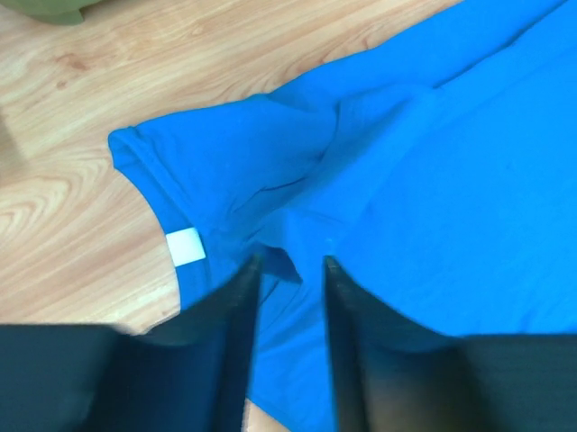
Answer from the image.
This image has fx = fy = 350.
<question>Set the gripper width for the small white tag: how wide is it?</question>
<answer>About 2.5 centimetres across.</answer>
